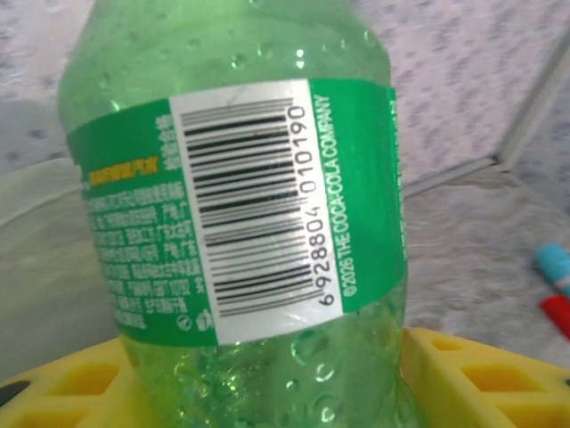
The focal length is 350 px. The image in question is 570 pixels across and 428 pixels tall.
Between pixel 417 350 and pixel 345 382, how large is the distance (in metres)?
0.03

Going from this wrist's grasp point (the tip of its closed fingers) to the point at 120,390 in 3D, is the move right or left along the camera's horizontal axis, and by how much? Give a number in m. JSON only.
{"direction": "left", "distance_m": 0.031}

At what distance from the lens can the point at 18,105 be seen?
30.6cm

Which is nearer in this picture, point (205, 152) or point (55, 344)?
point (205, 152)

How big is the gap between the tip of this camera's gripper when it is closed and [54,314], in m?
0.31

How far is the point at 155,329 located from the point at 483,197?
0.76 meters

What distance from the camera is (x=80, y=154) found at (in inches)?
2.59

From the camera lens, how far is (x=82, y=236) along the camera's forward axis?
0.30 metres

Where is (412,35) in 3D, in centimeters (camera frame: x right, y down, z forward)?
(16.5, -23.9, 46.3)

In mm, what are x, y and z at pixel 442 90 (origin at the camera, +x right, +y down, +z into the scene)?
(252, -204, 573)

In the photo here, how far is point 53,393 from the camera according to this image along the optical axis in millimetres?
62

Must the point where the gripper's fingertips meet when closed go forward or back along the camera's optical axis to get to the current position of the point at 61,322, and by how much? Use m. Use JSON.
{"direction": "forward", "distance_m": 0.227}

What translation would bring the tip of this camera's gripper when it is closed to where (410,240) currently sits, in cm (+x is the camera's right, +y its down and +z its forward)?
(21.1, 1.0, 52.1)

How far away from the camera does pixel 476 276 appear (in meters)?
0.57

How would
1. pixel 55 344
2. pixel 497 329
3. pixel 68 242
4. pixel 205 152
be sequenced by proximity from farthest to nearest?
pixel 497 329 > pixel 55 344 > pixel 68 242 > pixel 205 152

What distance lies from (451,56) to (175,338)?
1.963ft

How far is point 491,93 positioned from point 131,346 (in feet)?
2.46

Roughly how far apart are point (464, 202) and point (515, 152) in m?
0.23

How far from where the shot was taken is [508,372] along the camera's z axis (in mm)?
69

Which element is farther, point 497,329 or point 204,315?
point 497,329

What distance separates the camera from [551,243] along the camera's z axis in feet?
1.86

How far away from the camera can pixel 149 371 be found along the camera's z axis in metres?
0.07

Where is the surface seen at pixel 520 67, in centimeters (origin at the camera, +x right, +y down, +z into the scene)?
(42.4, -26.9, 63.3)

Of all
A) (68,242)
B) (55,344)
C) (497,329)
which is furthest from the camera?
(497,329)

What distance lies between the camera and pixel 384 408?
7.1 centimetres

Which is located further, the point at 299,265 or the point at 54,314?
the point at 54,314

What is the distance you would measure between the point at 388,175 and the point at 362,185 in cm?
1.1
